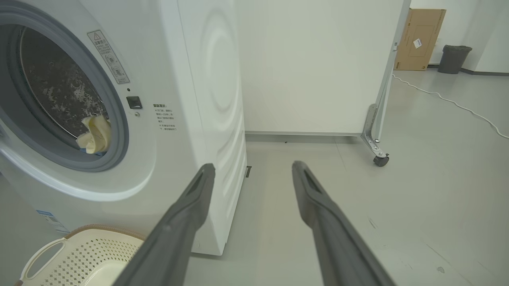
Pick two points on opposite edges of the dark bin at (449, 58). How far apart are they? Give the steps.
True span ≈ 25.6 cm
Edge pixels: (441, 56), (463, 62)
Span in pixels = √((463 − 441)² + (62 − 56)²) = 23 px
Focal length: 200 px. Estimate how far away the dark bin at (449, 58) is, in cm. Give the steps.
Depth = focal length × true span / span in pixels = 200 × 25.6 / 23 = 222.6 cm
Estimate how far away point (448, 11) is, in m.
2.168
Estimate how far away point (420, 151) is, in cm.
96.2
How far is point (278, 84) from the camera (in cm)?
89.6
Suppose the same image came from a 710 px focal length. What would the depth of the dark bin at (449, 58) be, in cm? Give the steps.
Depth = focal length × true span / span in pixels = 710 × 25.6 / 23 = 790.3 cm
